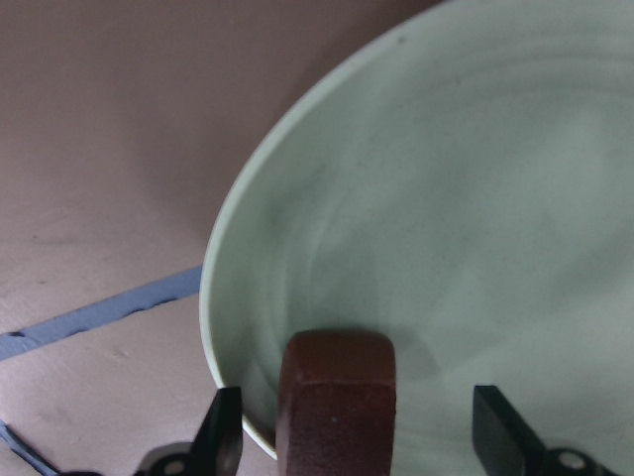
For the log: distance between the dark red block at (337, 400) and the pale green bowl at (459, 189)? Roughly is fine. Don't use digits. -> Seventy-one millimetres
